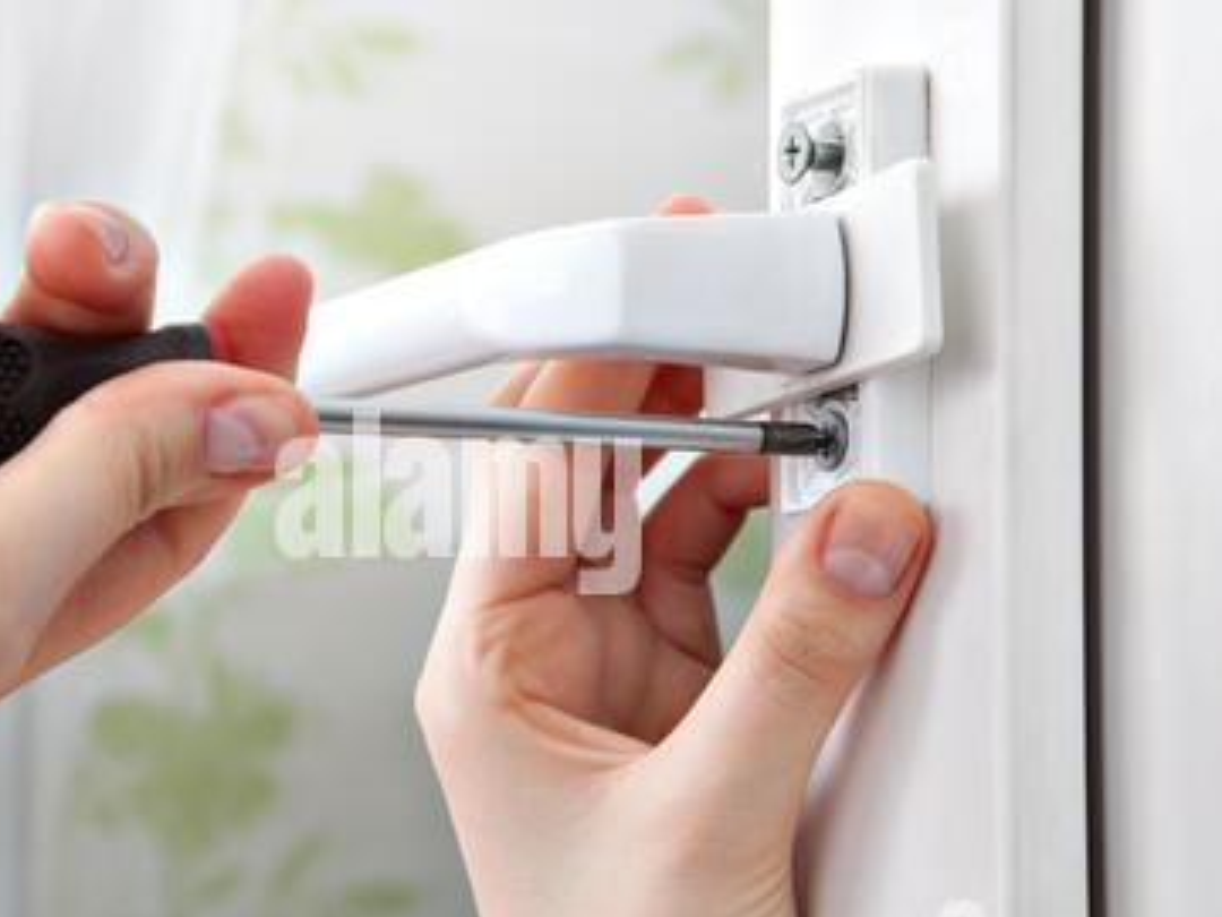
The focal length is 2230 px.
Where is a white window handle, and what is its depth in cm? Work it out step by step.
Position in the image: (656, 293)
Edge pixels: (310, 334), (935, 259)
Size in pixels = sqrt((935 - 310)**2 + (334 - 259)**2) = 629 px
Real size ~ 11.3 cm
Depth = focal length * real size / size in pixels = 2230 * 11.3 / 629 = 40.1 cm
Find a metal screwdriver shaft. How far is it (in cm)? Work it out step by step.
Position in the image: (575, 429)
Edge pixels: (317, 409), (833, 443)
Size in pixels = sqrt((833 - 317)**2 + (443 - 409)**2) = 517 px
Real size ~ 9.2 cm
Depth = focal length * real size / size in pixels = 2230 * 9.2 / 517 = 39.7 cm
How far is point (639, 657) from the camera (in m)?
0.488
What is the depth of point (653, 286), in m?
0.393
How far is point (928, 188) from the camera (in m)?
0.388
